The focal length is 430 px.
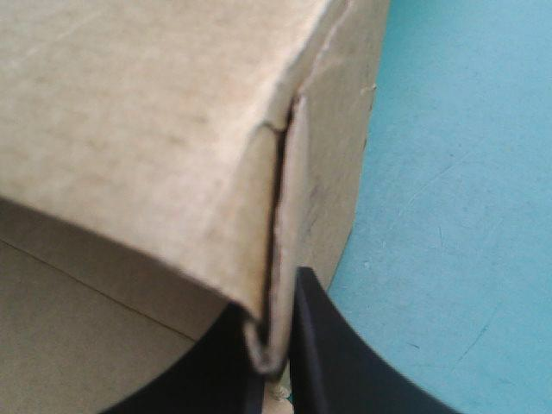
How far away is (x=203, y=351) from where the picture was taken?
0.077 meters

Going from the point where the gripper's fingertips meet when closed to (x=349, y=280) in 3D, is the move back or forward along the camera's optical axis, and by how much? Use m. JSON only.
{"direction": "forward", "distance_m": 0.122}

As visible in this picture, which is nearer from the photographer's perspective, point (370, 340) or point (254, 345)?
point (254, 345)

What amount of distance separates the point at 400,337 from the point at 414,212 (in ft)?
0.242

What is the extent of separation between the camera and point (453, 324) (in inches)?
9.07

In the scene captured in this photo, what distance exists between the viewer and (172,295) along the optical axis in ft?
0.785

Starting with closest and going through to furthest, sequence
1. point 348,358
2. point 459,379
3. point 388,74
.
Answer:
point 348,358, point 459,379, point 388,74

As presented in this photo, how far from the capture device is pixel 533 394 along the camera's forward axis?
0.698 ft

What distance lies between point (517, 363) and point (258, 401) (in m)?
0.210

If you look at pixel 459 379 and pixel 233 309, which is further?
pixel 459 379

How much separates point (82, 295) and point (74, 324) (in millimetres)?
16

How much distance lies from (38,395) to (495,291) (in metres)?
0.250

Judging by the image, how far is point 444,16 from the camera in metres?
0.326

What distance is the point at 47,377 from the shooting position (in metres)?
0.227

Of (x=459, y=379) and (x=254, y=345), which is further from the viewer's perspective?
(x=459, y=379)

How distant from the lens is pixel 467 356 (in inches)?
8.77

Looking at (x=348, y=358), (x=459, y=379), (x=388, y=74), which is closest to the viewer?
(x=348, y=358)

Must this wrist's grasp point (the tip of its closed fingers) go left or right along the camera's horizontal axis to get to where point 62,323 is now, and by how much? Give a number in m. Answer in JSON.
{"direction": "left", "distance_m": 0.119}

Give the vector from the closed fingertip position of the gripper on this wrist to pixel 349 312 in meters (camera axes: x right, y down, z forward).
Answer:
(0.040, 0.037, 0.114)

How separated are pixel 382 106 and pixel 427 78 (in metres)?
0.040

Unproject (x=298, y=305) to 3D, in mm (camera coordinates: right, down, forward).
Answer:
(5, 27, 96)

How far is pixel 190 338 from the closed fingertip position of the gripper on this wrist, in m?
0.129

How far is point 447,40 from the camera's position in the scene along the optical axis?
0.316 m

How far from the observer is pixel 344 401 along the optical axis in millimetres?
62

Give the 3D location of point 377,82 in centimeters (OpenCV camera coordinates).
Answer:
(7.3, -7.4, 30.4)

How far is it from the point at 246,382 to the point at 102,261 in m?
0.209

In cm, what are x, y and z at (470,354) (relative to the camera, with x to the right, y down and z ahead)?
(10.1, 8.7, 22.3)
